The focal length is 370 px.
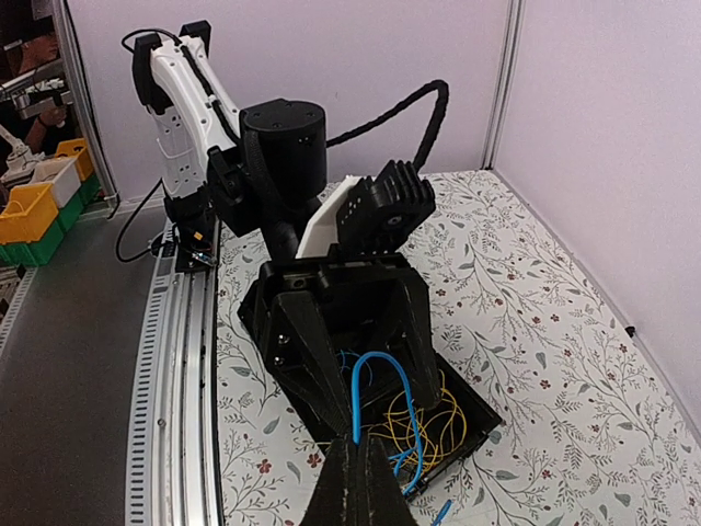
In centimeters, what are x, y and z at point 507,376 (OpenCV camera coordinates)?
(23.1, 17.2, 50.4)

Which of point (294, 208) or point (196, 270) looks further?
point (196, 270)

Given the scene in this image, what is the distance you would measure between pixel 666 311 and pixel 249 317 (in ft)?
2.31

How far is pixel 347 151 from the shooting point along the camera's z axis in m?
0.91

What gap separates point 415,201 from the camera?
16.6 cm

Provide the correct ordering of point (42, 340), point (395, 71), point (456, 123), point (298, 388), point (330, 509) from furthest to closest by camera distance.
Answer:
1. point (456, 123)
2. point (395, 71)
3. point (42, 340)
4. point (298, 388)
5. point (330, 509)

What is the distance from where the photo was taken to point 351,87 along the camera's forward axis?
797 millimetres

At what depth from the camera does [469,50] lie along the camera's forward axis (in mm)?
785

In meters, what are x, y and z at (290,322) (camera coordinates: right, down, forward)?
(-0.032, 0.033, 0.191)

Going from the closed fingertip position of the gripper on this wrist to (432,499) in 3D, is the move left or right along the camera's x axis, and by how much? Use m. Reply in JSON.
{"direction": "right", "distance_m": 0.095}

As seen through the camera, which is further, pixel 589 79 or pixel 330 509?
pixel 589 79

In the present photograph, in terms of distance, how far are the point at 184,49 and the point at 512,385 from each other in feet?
2.00

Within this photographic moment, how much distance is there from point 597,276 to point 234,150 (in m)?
0.71

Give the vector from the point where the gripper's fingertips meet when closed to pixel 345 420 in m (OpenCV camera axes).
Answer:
(-0.005, 0.027, 0.080)

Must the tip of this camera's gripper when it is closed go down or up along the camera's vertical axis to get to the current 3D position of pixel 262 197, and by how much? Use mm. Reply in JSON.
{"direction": "up", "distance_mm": 97}

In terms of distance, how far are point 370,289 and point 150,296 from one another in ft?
1.76

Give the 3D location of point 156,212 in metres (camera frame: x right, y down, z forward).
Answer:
(-0.467, -0.115, 0.803)

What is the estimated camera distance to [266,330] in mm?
216

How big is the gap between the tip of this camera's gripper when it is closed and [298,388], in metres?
0.12

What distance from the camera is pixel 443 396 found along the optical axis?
423 mm

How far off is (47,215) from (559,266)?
3.602 feet

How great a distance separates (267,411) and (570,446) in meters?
0.42

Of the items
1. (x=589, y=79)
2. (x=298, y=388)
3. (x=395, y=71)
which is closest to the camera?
(x=298, y=388)

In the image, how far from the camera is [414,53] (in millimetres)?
769

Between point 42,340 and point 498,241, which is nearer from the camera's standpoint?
point 42,340

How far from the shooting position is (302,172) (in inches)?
9.64

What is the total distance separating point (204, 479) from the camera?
387 mm
